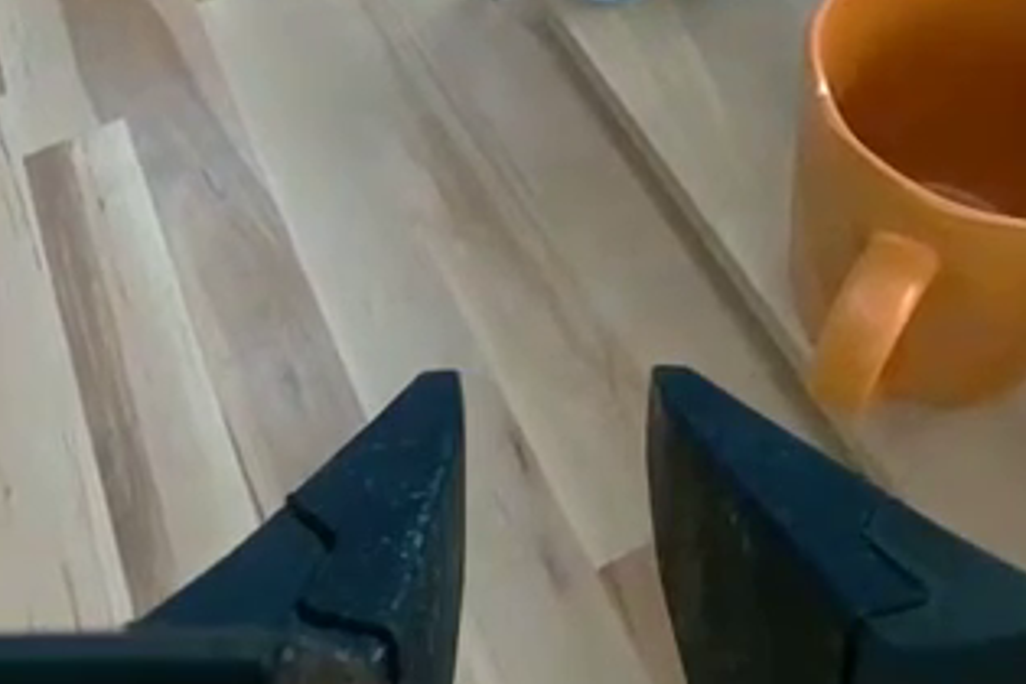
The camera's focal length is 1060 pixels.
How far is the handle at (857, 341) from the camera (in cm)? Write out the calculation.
Physical span ≈ 3.9 cm
Edges: (825, 409), (907, 240)
Apparent span = √((907 − 825)² + (409 − 240)²) = 188 px
Depth = focal length × physical span / apparent span = 1060 × 3.9 / 188 = 22.0 cm
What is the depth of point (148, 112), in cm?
43.5
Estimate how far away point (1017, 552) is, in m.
0.256
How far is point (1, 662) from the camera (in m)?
0.035
